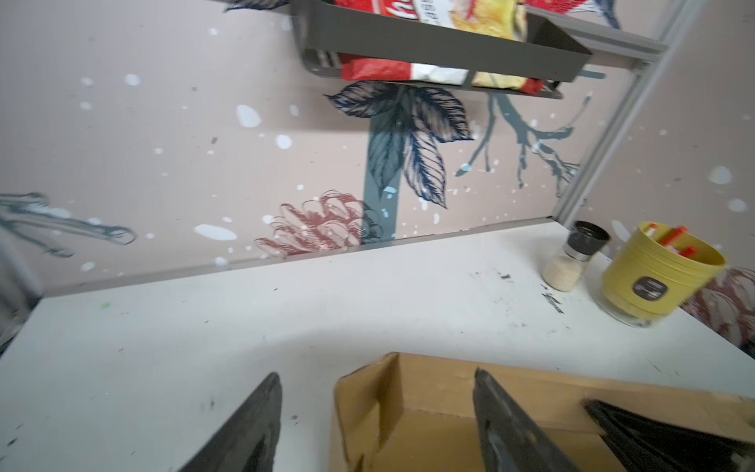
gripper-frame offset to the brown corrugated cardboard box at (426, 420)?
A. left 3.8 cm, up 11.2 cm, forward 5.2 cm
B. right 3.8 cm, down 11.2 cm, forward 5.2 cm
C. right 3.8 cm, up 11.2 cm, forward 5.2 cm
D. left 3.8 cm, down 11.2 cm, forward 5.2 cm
B
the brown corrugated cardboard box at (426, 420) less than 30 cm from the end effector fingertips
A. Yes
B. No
A
